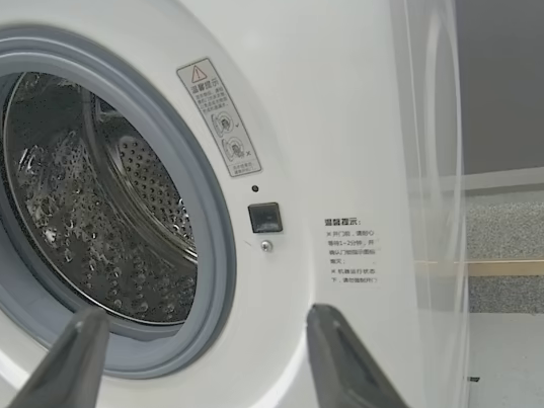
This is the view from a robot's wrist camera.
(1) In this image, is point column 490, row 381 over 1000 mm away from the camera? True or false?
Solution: false
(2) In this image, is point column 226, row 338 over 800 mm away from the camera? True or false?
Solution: false
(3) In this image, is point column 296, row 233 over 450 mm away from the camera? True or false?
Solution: false
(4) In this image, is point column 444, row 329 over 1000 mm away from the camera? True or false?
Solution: false
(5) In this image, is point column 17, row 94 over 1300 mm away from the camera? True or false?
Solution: false
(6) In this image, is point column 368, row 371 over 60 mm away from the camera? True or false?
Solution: true
